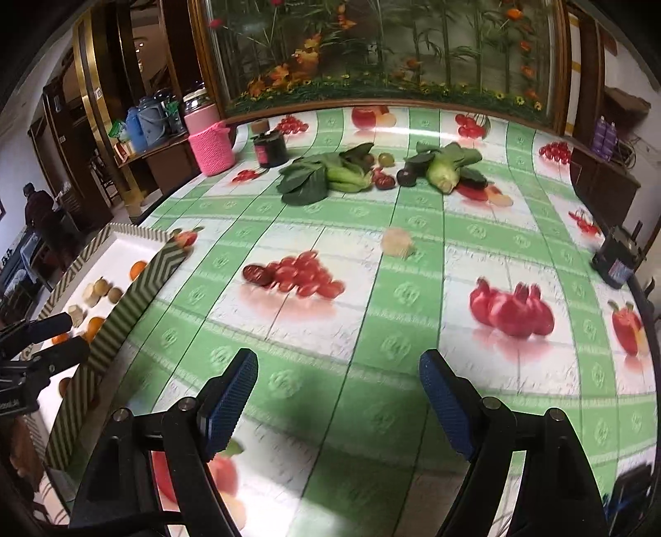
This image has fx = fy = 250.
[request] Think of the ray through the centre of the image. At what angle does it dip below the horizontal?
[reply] 45°
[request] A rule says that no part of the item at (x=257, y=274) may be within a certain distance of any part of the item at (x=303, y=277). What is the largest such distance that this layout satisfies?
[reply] 2.2 centimeters
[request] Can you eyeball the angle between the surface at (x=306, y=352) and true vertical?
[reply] 90°
